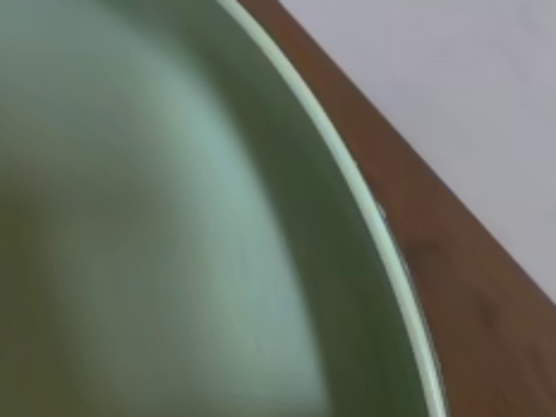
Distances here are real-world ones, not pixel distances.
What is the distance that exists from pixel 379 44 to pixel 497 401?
11.02 inches

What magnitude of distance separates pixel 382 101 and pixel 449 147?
0.216ft

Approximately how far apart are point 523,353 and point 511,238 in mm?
99

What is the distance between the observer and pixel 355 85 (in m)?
0.585

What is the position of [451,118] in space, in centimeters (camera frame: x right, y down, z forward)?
(13.3, -6.9, 58.1)

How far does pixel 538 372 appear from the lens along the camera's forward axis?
0.630 m

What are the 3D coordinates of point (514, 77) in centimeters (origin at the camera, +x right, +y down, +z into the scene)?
(17.0, -9.4, 54.0)

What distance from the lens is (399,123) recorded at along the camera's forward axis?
0.600 metres

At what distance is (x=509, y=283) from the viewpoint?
647mm

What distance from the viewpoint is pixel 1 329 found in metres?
0.142

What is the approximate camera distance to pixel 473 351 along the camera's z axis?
1.868ft

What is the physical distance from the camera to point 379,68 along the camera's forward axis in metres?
0.568

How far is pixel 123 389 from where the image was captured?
0.427 ft

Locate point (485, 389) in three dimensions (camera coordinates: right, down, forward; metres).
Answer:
(0.155, 0.136, 0.564)

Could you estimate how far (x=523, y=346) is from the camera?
630mm
